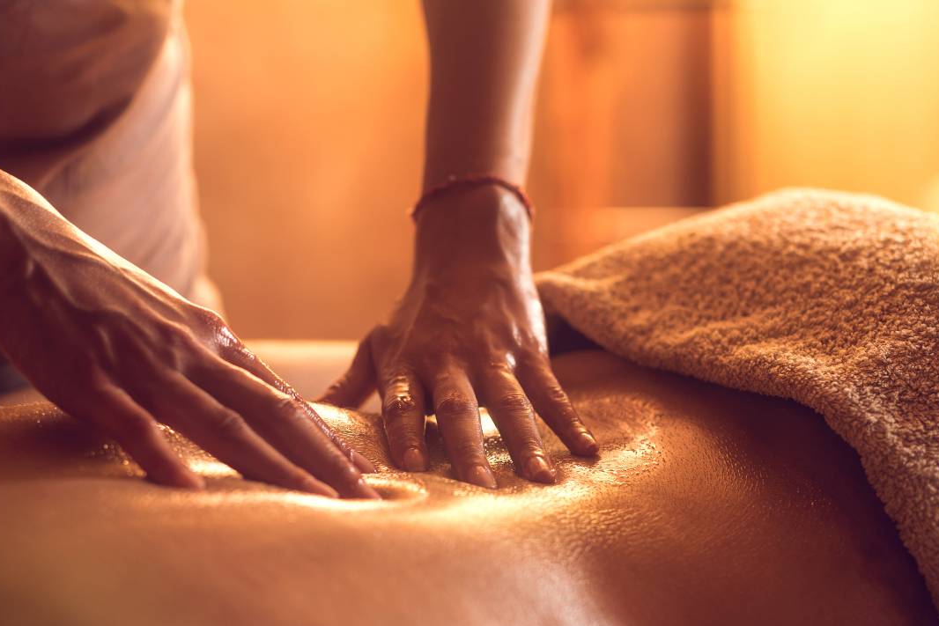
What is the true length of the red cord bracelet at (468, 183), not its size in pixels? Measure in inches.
2.4 inches
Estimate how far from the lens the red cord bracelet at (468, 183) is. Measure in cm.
83.0 centimeters
